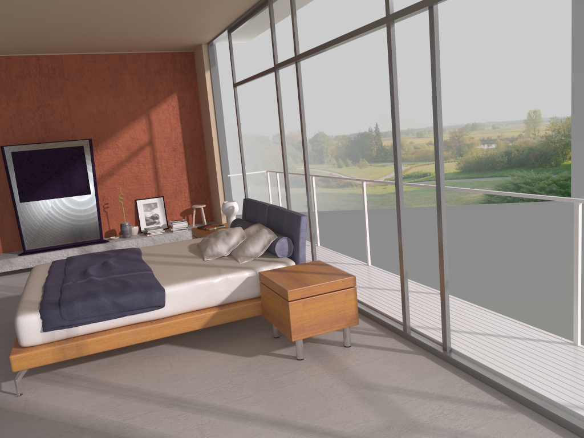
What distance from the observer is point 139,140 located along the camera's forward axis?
823 centimetres

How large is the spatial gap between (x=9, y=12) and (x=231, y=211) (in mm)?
3139

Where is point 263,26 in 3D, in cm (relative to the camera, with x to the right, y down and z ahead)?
(-40, -268, 704)

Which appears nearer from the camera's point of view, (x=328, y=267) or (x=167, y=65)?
(x=328, y=267)

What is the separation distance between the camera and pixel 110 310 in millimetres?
3806

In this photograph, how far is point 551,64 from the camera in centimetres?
2141

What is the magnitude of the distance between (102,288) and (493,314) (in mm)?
3142

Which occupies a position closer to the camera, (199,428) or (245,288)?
(199,428)

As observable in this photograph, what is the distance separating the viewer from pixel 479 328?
386 centimetres

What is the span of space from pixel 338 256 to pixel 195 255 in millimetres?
2116

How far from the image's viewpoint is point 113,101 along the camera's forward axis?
8.01 metres

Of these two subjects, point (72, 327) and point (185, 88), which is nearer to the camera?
point (72, 327)

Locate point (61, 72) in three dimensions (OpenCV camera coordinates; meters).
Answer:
(-3.50, -2.22, 7.67)

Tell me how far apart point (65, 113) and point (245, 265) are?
4976 mm

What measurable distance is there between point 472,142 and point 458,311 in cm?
2025

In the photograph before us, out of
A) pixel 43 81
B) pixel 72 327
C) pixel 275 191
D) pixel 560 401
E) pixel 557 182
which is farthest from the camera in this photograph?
pixel 275 191

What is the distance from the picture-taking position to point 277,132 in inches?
998

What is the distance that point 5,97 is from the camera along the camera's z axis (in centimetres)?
743

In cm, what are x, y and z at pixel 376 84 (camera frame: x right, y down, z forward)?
(395, -628, 2356)

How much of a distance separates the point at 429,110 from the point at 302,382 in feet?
70.6

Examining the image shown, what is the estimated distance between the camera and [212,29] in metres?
6.96

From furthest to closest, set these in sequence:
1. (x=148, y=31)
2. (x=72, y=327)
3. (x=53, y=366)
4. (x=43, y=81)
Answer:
(x=43, y=81), (x=148, y=31), (x=53, y=366), (x=72, y=327)

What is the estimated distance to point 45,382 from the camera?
378 centimetres
